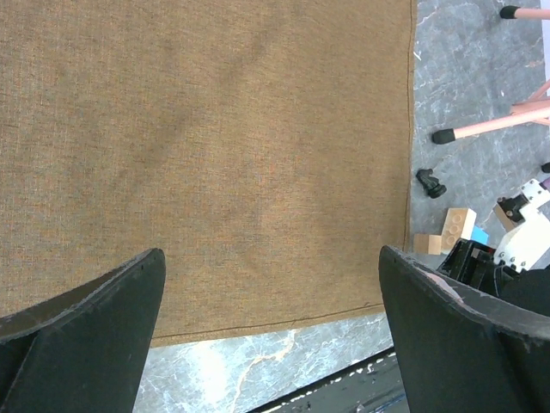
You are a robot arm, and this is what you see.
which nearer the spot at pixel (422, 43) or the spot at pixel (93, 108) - The spot at pixel (93, 108).
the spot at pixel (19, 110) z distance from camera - 27.9 centimetres.
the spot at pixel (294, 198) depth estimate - 39.9 centimetres.
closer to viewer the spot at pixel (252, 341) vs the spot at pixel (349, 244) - The spot at pixel (252, 341).
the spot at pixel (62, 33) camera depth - 29.1 centimetres.
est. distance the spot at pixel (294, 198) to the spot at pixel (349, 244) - 9.4 centimetres.
